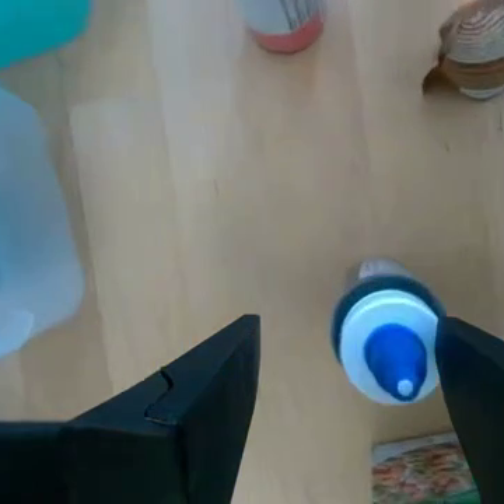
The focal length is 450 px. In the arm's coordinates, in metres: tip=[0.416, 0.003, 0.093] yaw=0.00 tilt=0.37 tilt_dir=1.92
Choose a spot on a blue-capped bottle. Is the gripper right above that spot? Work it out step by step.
Blue-capped bottle: at (389, 310)
Where the gripper would land: (347, 333)
Offset right in the picture ≈ 0.010 m
Offset up in the picture ≈ 0.006 m
Picture right, in the arm's axes = (cos(yaw), sin(yaw)) = (cos(0.00), sin(0.00)) = (1.000, 0.000)
Picture up, in the arm's axes = (-sin(yaw), cos(yaw)) = (0.000, 1.000)
Move = offset right × picture right + offset up × picture up = 0.010 × (1.000, 0.000) + 0.006 × (0.000, 1.000) = (0.010, 0.006) m
Target = tip + move = (0.416, 0.003) + (0.010, 0.006) = (0.426, 0.009) m
Length of the move = √(0.010² + 0.006²) = 0.012 m
Lined up (within 0.02 m)? 0.012 < 0.02, so yes
